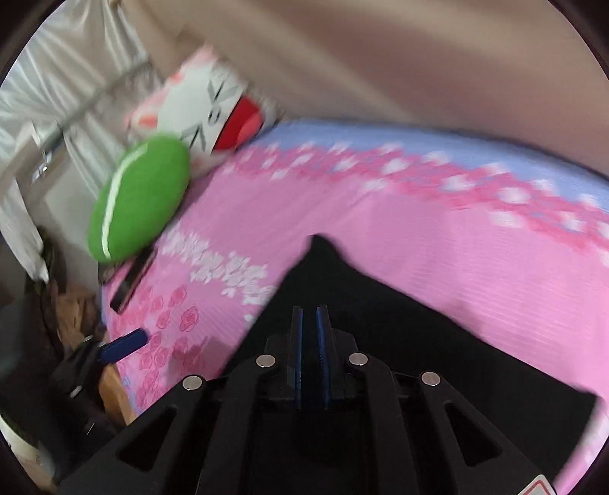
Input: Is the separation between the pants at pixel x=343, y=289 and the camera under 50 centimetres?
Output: yes
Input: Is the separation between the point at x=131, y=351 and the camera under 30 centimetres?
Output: yes
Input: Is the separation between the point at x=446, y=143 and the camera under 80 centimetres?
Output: yes
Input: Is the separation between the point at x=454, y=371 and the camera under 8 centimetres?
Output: no
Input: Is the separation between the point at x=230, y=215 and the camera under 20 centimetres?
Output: no
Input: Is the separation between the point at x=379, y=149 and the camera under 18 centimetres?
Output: no
